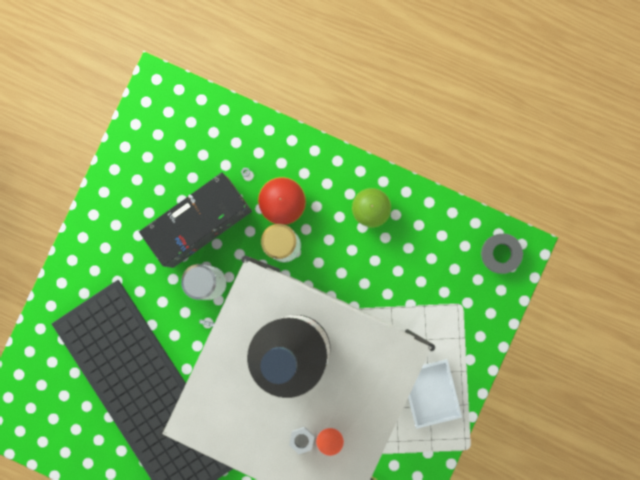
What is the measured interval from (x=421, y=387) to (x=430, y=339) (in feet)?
0.257

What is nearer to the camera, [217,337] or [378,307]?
[217,337]

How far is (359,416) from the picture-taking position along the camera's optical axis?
1.185 meters

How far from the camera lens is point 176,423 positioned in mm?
1191

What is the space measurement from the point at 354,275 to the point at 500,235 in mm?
243

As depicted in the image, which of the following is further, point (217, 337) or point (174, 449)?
point (174, 449)

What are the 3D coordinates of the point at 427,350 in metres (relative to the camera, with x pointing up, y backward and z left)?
(-0.124, -1.187, -0.121)

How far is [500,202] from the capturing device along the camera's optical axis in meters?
2.453

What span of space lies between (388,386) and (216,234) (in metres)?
0.588

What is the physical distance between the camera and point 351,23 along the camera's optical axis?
2.486 metres

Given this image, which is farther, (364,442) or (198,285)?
(198,285)

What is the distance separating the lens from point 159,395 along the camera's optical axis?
1.696m

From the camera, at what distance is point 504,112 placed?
2464 millimetres

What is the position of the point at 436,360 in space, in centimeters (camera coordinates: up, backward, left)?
(-19.4, -170.2, -18.8)

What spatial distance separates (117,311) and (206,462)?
28.2 centimetres

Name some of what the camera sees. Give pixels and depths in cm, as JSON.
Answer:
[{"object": "ball", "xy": [330, 441], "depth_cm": 115.5}, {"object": "keyboard", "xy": [133, 381], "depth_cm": 169.9}]

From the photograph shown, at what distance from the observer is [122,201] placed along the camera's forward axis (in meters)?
1.732

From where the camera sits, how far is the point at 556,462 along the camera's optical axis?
95.18 inches
